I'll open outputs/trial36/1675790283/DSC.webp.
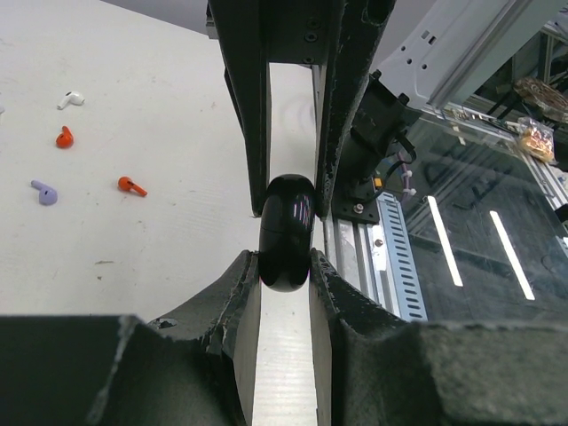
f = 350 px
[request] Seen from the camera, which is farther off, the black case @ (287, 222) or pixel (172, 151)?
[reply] pixel (172, 151)
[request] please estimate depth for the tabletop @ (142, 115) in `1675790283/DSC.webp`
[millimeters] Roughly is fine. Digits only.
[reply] 460
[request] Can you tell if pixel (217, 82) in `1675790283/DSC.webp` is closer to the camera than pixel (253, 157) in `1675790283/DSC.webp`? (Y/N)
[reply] N
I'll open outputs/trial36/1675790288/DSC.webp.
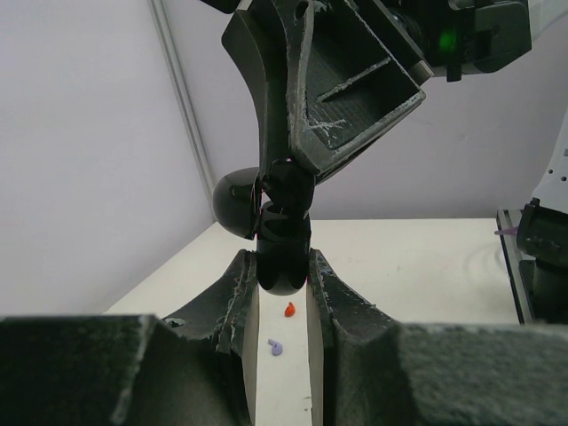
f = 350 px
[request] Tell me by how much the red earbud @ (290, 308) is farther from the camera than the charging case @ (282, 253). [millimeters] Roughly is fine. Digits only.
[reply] 438
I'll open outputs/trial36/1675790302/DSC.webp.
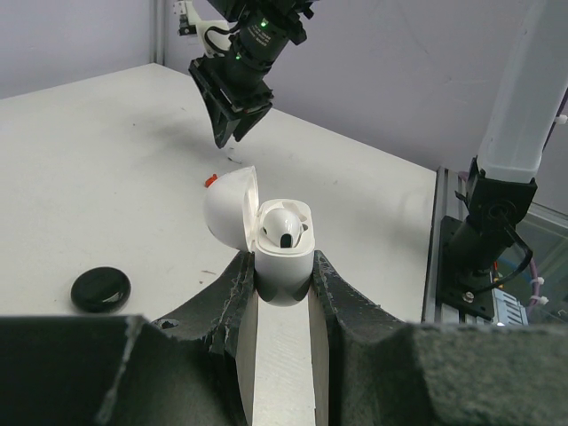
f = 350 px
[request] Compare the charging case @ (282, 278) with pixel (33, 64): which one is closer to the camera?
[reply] charging case @ (282, 278)
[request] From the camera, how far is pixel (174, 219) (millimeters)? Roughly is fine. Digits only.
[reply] 427
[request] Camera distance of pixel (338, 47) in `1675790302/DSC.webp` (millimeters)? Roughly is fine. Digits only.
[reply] 705
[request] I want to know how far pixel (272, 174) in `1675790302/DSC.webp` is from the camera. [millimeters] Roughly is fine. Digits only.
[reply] 560
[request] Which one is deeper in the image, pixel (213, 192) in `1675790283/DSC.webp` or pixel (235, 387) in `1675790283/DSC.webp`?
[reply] pixel (213, 192) in `1675790283/DSC.webp`
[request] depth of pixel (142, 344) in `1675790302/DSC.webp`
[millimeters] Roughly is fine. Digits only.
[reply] 40
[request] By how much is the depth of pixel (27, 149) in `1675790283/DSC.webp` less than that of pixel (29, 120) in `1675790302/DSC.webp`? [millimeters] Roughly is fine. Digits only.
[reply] 149
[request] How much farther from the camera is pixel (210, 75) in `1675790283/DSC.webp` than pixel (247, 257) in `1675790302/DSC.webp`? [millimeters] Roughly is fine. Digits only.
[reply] 434
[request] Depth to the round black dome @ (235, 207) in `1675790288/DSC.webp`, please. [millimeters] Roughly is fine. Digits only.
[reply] 123
